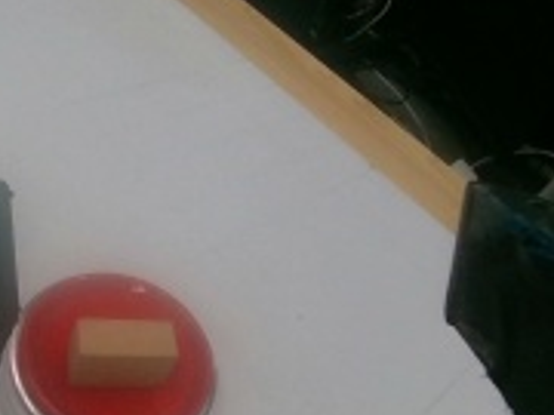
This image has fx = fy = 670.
How far does the spot at (x=170, y=385) lie from the point of view of this shot?
=> 0.8 feet
How distant is the spot at (x=170, y=385) from the spot at (x=515, y=155)?
=> 5.3 feet
At what distance from the camera does the spot at (x=349, y=63) appear?
=> 6.2 feet
Give the 3D distance separating the spot at (x=549, y=189) and the spot at (x=195, y=130).
=> 4.7 feet
Measure how far the spot at (x=509, y=10) and the spot at (x=349, y=63) are from each other.
=> 1.3 feet
What distance is the spot at (x=549, y=189) from the camera at?
=> 5.4 feet
What's the distance from my viewpoint to the spot at (x=195, y=130)?
=> 1.3 feet
Say the depth of the spot at (x=509, y=10).
=> 5.6 feet
